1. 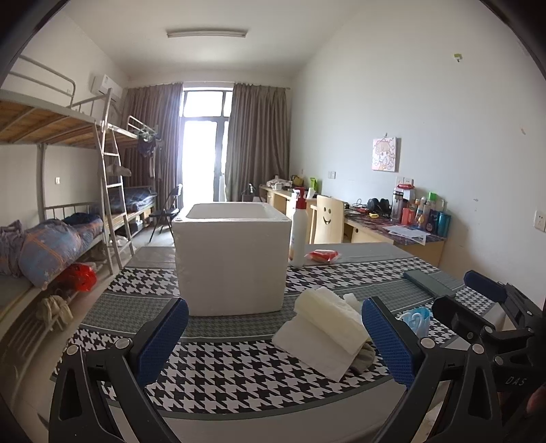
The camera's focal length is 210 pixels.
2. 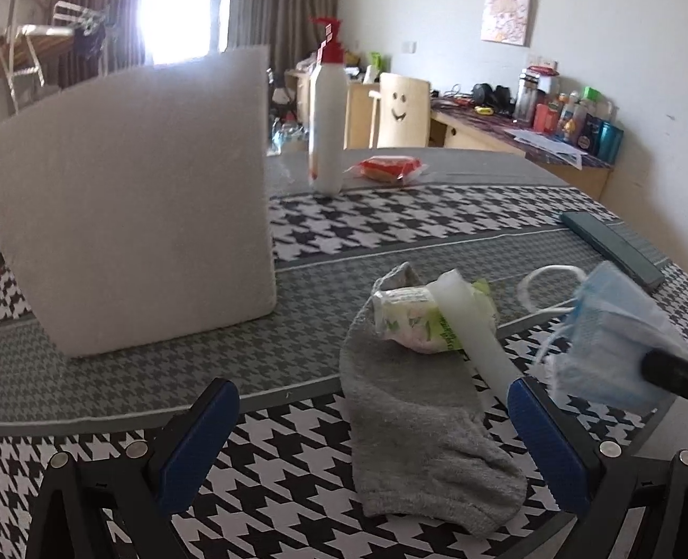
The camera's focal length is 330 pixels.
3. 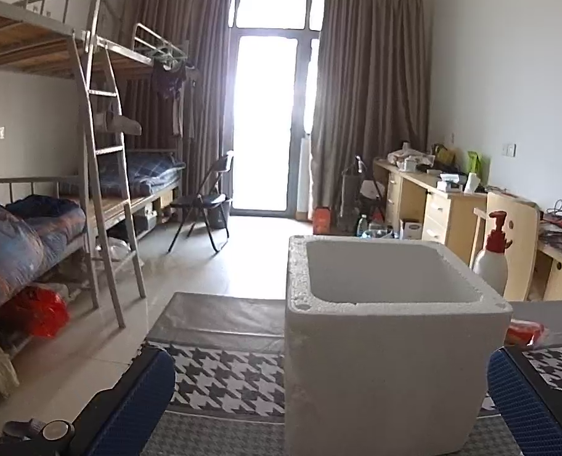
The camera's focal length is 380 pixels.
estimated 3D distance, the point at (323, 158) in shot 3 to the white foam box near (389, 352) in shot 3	143.8 inches
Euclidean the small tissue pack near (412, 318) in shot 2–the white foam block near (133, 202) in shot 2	6.1 inches
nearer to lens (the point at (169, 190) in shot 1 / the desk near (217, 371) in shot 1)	the desk near (217, 371) in shot 1
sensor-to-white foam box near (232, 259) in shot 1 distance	11.7 inches
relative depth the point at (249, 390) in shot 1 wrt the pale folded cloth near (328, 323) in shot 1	-2.4 inches
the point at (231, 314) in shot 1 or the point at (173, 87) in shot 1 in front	the point at (231, 314) in shot 1
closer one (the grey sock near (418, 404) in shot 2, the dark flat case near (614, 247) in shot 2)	the grey sock
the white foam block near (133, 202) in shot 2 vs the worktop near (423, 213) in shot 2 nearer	the white foam block
